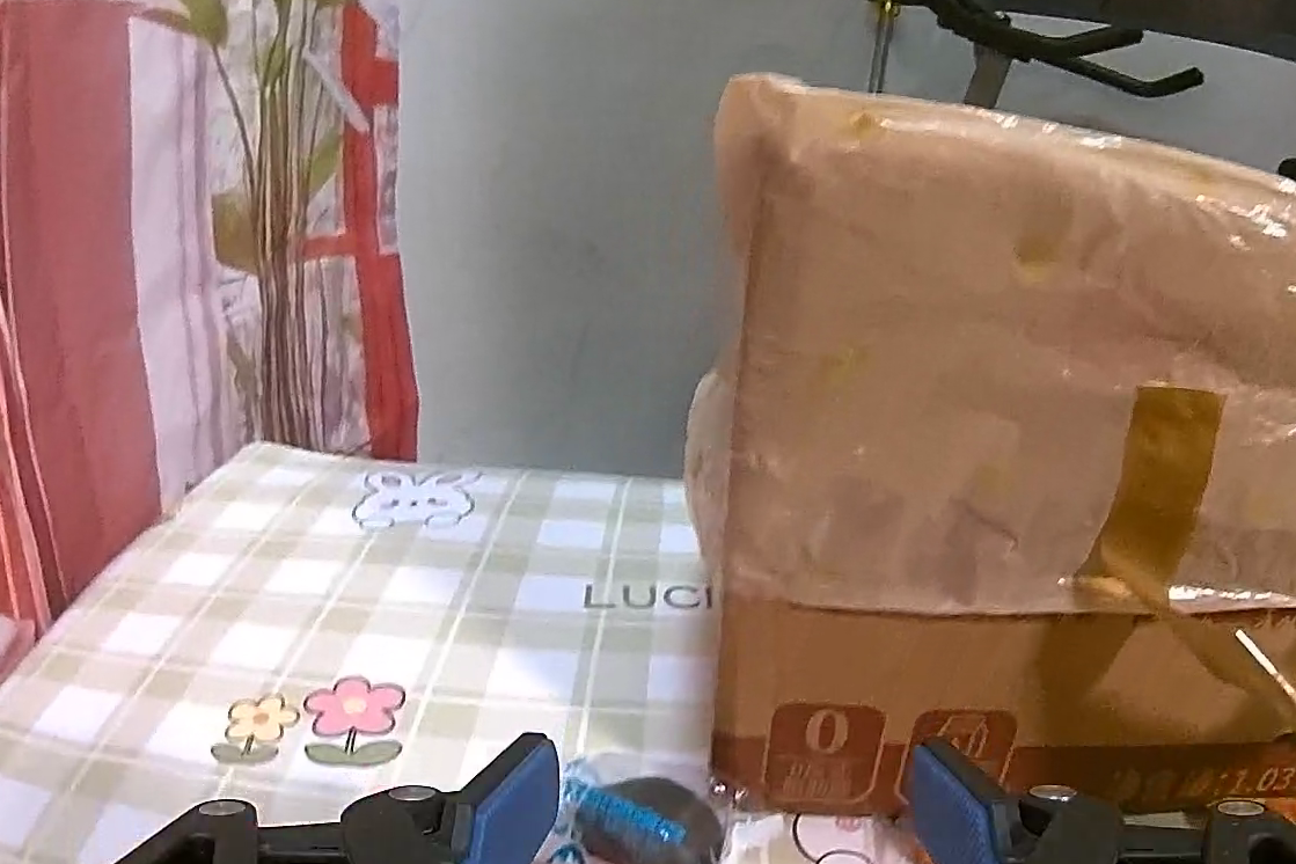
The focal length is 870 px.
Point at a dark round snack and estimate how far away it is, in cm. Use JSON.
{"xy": [652, 828], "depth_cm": 23.1}
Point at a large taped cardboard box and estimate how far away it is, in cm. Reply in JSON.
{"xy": [1051, 410], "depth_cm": 21.0}
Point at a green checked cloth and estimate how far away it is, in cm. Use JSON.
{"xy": [330, 630], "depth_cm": 35.7}
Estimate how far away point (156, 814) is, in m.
0.247
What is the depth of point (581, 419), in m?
1.388
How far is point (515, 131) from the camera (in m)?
1.090
